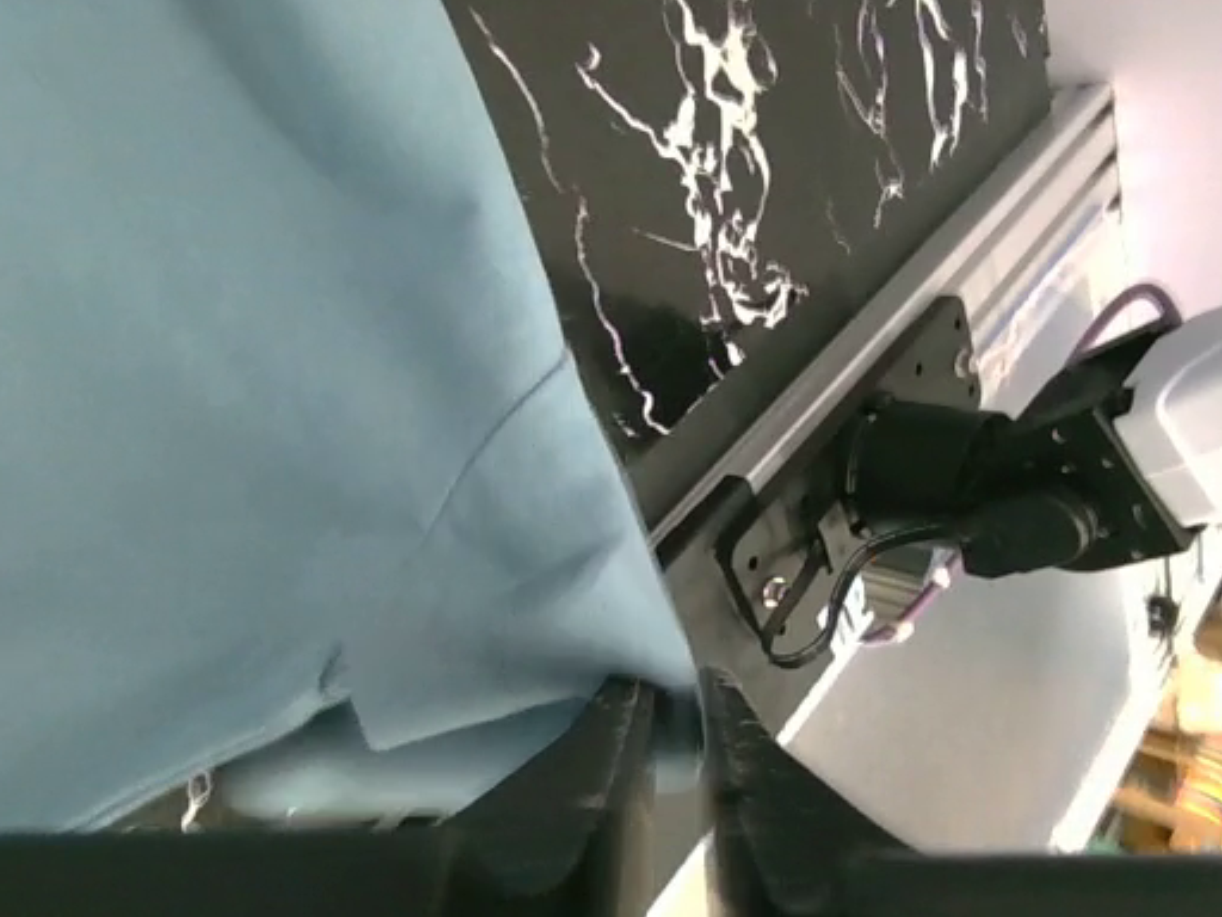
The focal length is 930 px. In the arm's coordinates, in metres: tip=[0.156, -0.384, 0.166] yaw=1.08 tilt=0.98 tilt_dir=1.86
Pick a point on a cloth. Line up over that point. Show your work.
Cloth: at (268, 464)
Spot straight below the gripper: (282, 547)
Error right in the picture ~ -0.002 m
Error up in the picture ~ 0.023 m
Picture right, in the arm's axes = (cos(yaw), sin(yaw)) = (cos(1.08), sin(1.08)) = (0.471, 0.882)
Picture up, in the arm's axes = (-sin(yaw), cos(yaw)) = (-0.882, 0.471)
Move = error right * picture right + error up * picture up = -0.002 * (0.471, 0.882) + 0.023 * (-0.882, 0.471) = (-0.021, 0.009) m
New position = tip + move = (0.156, -0.384) + (-0.021, 0.009) = (0.135, -0.375) m
Distance to move = sqrt((-0.021)**2 + 0.009**2) = 0.023 m
Lined up before moving (within 0.02 m)? 0.023 >= 0.02, so no
